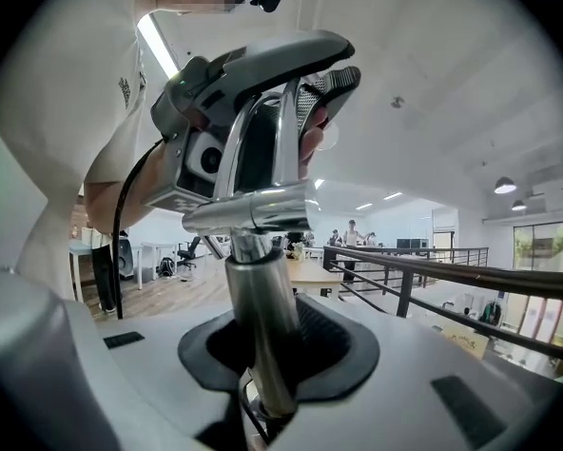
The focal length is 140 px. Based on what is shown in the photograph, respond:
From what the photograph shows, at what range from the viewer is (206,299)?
207.4 centimetres

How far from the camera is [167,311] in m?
1.448

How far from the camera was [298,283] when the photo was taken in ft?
3.911

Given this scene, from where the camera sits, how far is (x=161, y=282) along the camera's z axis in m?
2.330

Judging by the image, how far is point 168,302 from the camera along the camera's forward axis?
66.68 inches

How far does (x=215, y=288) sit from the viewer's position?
2.588 meters

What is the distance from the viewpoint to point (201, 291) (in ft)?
7.602

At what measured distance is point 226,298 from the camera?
2222mm
